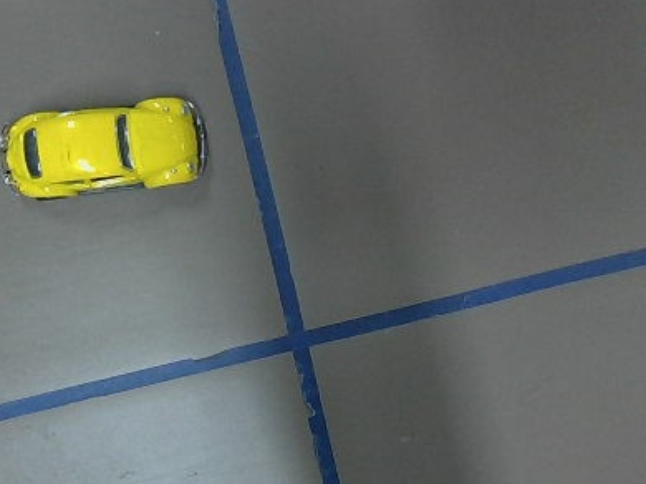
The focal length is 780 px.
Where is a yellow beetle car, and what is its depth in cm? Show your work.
Pixel: (58, 153)
Opposite edges: (2, 162), (204, 136)
Apparent span = √((204 - 2)² + (162 - 136)²) = 204 px
True span ≈ 10.4 cm
Depth = focal length × true span / apparent span = 780 × 10.4 / 204 = 39.8 cm
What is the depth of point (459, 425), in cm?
42.7
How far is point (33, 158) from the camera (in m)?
0.387
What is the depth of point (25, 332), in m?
0.418
